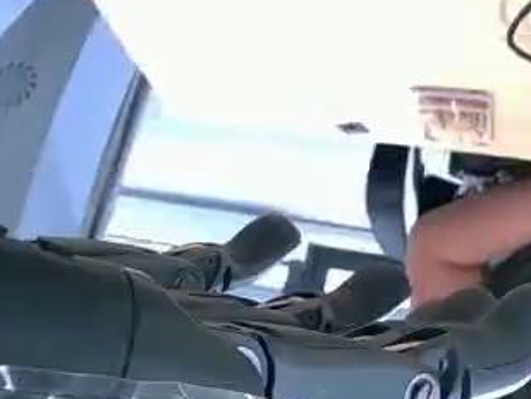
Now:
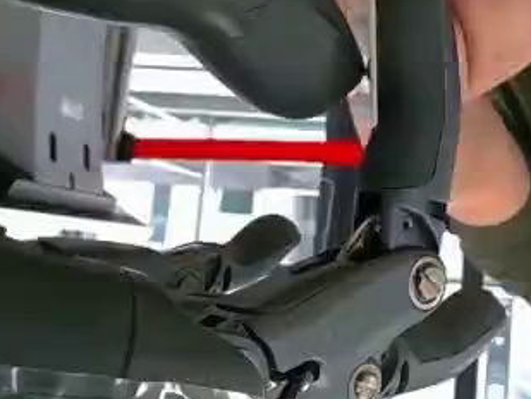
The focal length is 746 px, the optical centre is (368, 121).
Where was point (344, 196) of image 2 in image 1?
hidden
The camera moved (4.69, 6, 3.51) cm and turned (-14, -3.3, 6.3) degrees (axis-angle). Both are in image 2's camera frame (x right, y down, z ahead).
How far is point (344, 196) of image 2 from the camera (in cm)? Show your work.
Match in image 1: hidden, so can't triangulate
Estimated depth ≈ 325.6 cm
